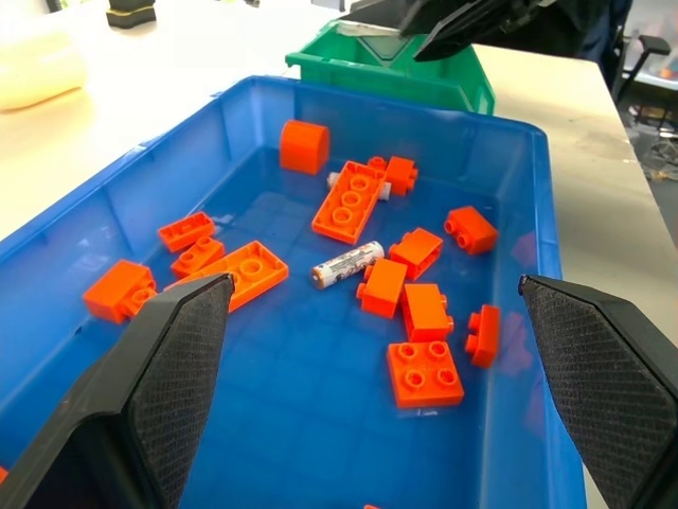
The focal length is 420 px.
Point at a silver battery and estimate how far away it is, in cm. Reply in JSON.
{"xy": [352, 262], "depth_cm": 24.5}
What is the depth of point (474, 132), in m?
0.302
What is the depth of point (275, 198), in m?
0.308
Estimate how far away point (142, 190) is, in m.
0.241
